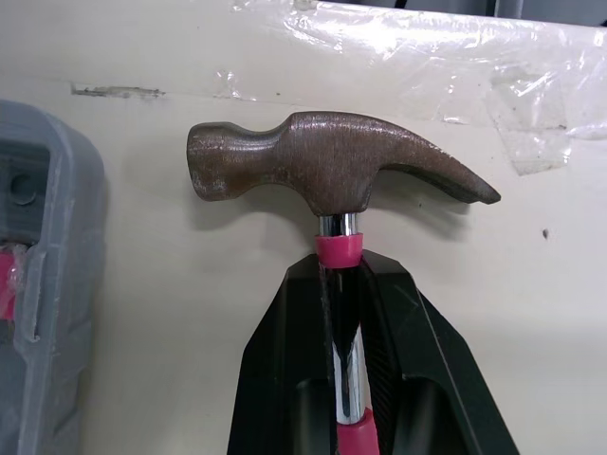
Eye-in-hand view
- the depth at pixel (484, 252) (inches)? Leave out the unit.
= 4.2
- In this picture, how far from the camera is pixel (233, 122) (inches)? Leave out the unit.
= 4.1
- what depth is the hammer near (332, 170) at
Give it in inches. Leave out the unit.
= 3.5
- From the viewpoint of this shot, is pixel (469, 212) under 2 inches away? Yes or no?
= No.
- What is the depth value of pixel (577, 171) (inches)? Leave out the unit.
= 4.2
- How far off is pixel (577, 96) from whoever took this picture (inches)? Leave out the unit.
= 4.1
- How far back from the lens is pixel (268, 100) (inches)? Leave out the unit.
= 4.1
